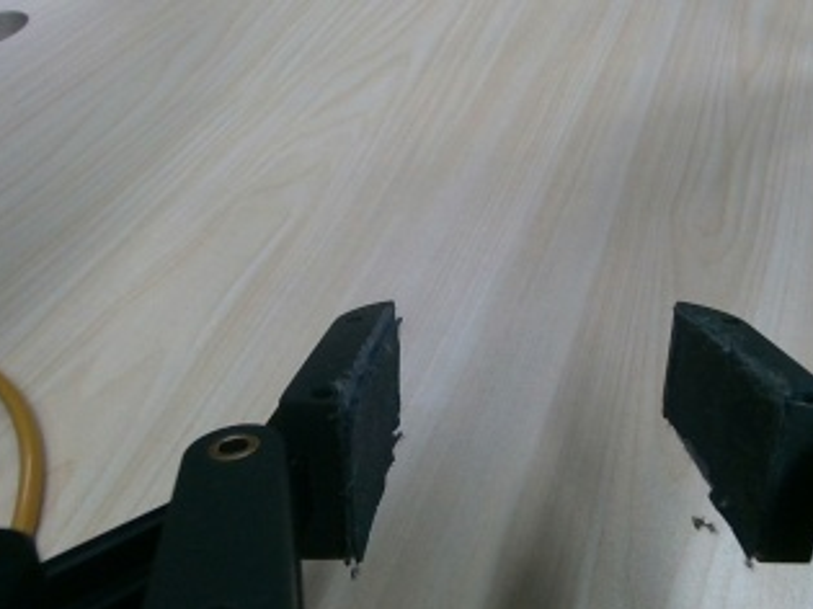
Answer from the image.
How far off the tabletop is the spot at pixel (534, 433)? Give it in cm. 0.0 centimetres.
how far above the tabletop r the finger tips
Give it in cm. 5.7 centimetres.
